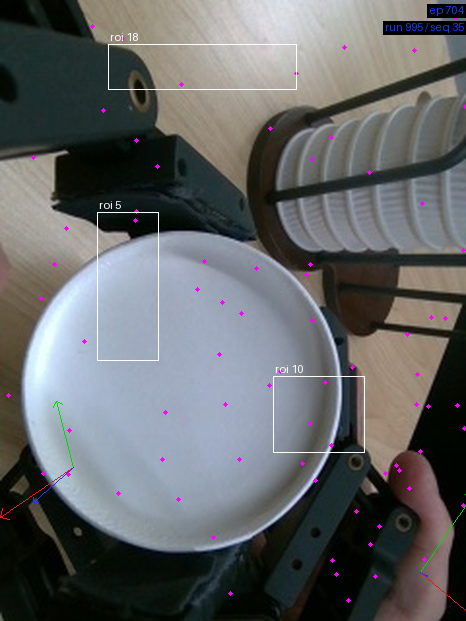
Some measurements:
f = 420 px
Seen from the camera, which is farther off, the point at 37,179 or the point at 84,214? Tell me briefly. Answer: Farther: the point at 37,179
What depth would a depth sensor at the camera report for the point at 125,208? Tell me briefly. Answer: Roughly 3.3 in from the viewpoint.
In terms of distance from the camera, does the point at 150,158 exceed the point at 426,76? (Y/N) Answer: N
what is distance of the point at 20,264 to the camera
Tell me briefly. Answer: It's about 6.9 in away.
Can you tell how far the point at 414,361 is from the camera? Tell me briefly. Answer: It's about 18.6 in away.
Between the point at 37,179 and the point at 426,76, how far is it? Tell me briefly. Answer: That's roughly 7.7 in.
